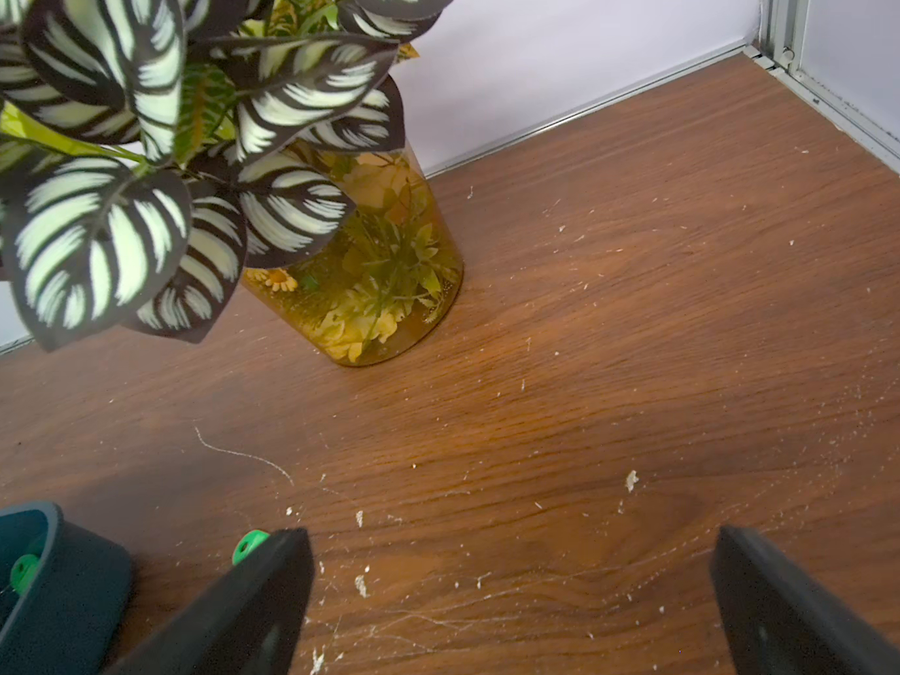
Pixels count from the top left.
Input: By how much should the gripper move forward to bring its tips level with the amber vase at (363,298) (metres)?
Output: 0.222 m
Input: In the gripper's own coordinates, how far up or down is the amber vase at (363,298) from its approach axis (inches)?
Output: down by 1.9 in
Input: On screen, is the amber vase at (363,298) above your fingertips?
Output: yes
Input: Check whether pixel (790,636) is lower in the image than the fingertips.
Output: yes
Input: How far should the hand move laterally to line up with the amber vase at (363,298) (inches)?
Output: left by 3.9 in
